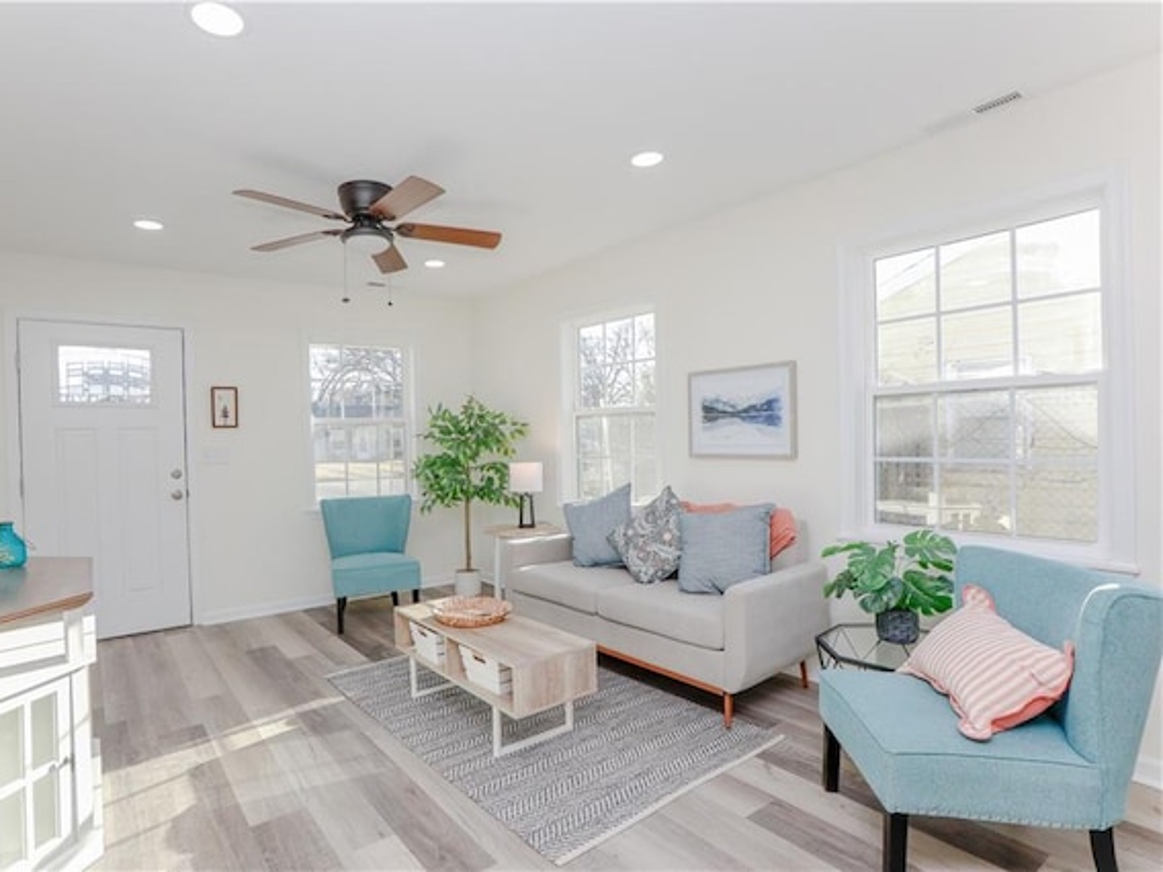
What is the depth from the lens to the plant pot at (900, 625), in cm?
250.6
